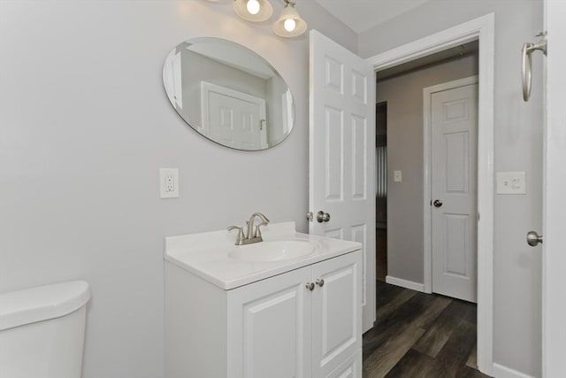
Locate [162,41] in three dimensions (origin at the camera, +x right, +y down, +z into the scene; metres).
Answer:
(-0.53, -0.65, 1.17)

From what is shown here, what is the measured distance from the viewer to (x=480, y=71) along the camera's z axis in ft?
5.31

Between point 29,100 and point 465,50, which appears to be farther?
point 465,50

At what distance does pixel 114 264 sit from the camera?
104cm

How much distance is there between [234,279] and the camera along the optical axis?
82 centimetres

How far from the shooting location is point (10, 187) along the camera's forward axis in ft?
2.79

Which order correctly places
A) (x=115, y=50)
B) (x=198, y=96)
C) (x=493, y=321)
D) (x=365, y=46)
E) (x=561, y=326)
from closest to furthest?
(x=561, y=326)
(x=115, y=50)
(x=198, y=96)
(x=493, y=321)
(x=365, y=46)

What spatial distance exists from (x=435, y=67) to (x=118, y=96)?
9.57ft

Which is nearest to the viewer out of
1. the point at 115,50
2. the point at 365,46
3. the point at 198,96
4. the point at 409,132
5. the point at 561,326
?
the point at 561,326

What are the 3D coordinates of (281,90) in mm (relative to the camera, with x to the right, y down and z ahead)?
(-8, -600, 1636)

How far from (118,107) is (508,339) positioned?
7.64 feet

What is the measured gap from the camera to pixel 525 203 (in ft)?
4.82

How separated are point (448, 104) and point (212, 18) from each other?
243 centimetres

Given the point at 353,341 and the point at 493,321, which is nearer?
the point at 353,341

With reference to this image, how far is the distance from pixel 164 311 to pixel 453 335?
206cm

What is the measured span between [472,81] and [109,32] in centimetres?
292

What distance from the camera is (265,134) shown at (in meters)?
1.55

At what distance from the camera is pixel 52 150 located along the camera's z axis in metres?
0.92

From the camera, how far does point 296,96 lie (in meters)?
1.75

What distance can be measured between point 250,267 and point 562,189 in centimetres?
97

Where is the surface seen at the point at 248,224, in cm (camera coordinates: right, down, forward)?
(-17, 18, 137)

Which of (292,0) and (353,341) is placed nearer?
(353,341)

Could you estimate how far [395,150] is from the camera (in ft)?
10.0
